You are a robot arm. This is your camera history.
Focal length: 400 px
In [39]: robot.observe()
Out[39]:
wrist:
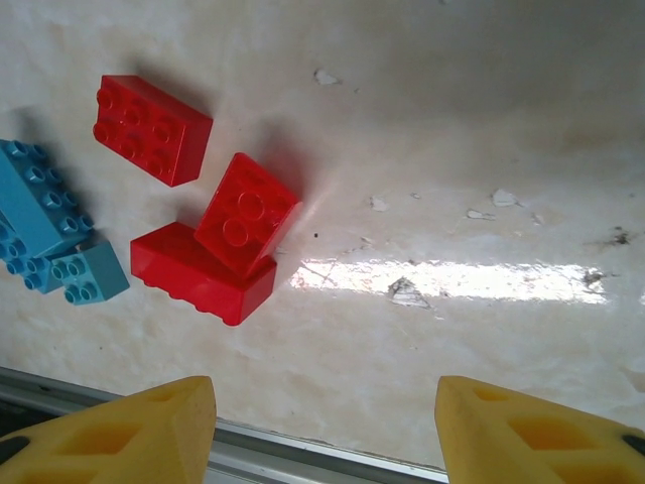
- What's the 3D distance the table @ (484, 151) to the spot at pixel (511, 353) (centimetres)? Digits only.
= 8.6
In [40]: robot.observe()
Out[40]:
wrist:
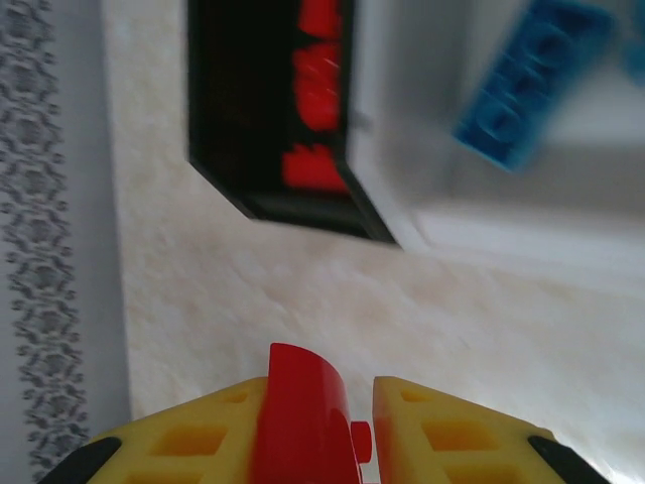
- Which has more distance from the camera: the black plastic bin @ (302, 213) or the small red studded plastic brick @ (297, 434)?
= black plastic bin
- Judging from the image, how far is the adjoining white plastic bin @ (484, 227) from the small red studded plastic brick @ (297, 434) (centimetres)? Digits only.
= 12.2
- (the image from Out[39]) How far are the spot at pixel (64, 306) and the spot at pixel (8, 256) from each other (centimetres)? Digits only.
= 5.2
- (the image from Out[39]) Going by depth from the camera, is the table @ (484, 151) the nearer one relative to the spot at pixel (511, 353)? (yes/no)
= Yes.
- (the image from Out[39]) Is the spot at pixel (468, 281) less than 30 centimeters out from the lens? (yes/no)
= Yes.
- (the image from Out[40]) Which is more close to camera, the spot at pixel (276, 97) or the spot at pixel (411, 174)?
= spot at pixel (411, 174)
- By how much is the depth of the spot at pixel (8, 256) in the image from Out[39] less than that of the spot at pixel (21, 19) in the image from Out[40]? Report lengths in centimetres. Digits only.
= 20.3
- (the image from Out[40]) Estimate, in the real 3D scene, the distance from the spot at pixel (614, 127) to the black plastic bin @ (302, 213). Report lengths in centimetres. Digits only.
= 15.2
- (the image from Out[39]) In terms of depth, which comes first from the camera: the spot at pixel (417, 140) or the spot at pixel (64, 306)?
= spot at pixel (417, 140)
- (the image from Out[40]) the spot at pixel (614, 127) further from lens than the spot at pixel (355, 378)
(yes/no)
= No.
